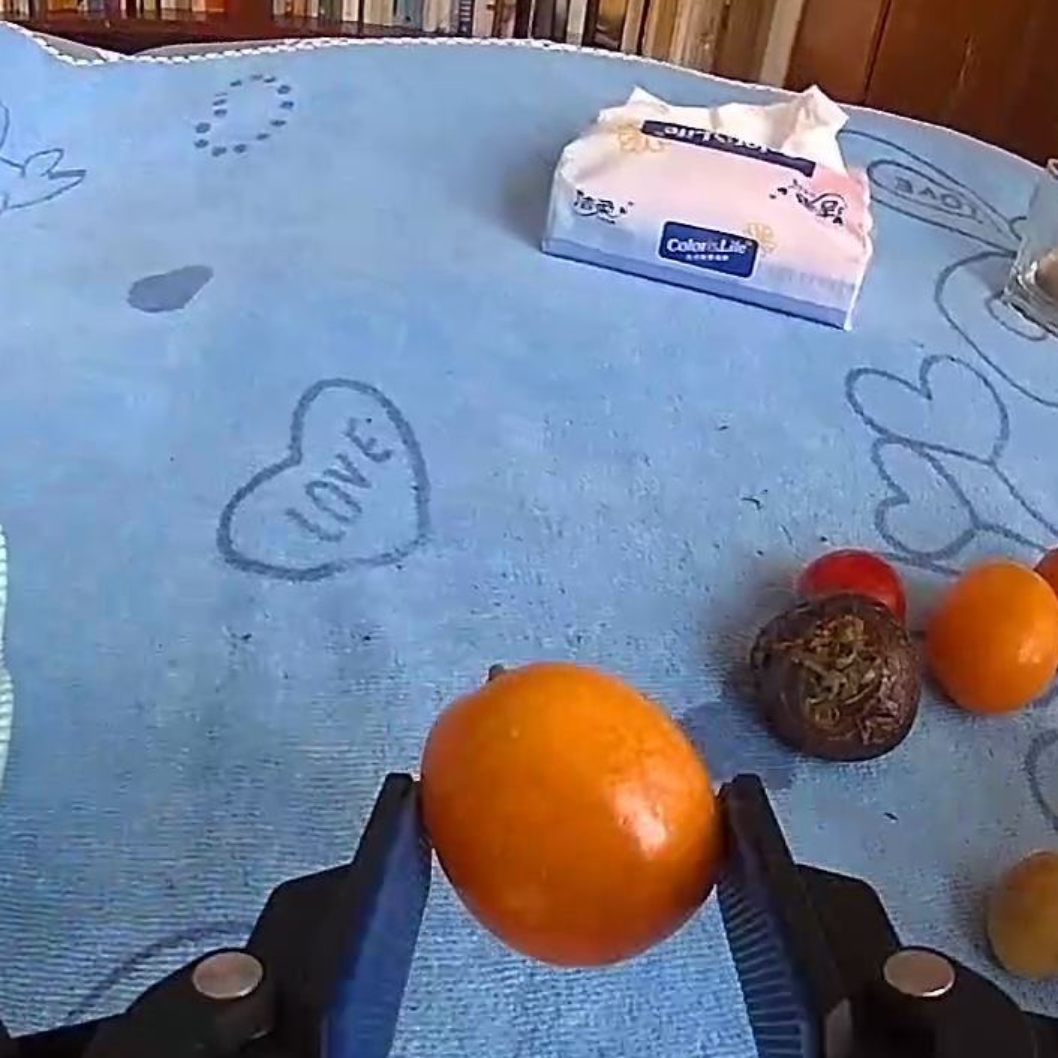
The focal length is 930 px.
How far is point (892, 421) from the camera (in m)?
0.311
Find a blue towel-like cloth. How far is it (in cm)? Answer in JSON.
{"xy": [516, 369], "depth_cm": 29.8}
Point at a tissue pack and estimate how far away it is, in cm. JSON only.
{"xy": [712, 219], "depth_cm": 33.0}
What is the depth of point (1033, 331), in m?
0.379
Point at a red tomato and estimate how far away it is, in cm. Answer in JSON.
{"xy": [853, 582], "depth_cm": 22.4}
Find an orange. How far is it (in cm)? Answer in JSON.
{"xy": [571, 812], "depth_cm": 10.5}
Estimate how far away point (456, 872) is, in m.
0.112
